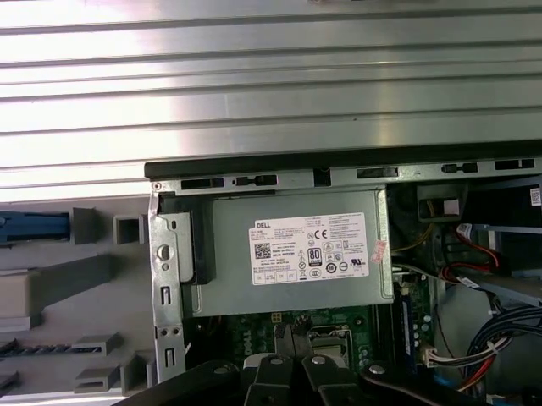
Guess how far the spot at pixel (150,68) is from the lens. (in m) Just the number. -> 0.381
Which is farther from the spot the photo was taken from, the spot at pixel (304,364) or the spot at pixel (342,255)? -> spot at pixel (342,255)
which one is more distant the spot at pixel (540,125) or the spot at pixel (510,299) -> spot at pixel (540,125)
